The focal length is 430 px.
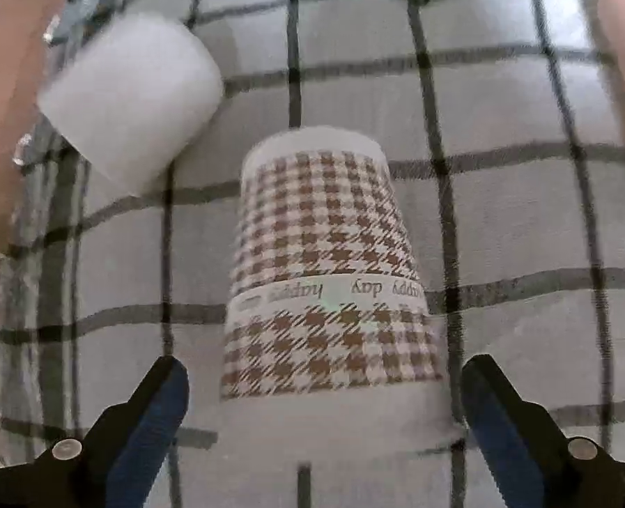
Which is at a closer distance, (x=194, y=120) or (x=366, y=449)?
(x=366, y=449)

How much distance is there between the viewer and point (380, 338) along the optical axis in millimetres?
102

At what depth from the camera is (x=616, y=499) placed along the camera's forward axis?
53 millimetres

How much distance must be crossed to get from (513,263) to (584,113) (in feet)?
0.259

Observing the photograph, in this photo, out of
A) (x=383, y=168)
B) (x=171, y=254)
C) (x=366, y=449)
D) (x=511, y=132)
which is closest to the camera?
(x=366, y=449)

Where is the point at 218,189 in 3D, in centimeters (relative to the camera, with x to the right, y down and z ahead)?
(-4.3, -2.9, 19.0)

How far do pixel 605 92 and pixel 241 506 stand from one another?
245 millimetres

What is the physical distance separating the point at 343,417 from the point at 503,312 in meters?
0.088

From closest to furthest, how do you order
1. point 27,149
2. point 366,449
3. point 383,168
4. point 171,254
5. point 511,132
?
point 366,449, point 383,168, point 511,132, point 171,254, point 27,149

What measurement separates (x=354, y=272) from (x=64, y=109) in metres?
0.129

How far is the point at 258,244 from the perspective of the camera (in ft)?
0.389

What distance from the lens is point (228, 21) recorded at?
0.211 meters

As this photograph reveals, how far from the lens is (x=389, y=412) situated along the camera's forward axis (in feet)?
0.307

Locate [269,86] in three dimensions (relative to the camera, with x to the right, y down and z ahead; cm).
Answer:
(-2.1, -8.0, 19.5)

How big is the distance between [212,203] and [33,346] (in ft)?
0.448

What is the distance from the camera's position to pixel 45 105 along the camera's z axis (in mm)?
143

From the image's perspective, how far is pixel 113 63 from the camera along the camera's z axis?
147 mm

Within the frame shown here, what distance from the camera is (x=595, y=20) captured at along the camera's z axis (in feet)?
0.526

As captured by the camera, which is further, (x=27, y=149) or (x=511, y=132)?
(x=27, y=149)

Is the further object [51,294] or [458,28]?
[51,294]

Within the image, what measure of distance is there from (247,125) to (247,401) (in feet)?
0.439

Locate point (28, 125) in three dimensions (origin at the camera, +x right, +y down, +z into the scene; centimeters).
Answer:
(-20.3, -9.0, 24.8)

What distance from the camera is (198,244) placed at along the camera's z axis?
0.187 metres
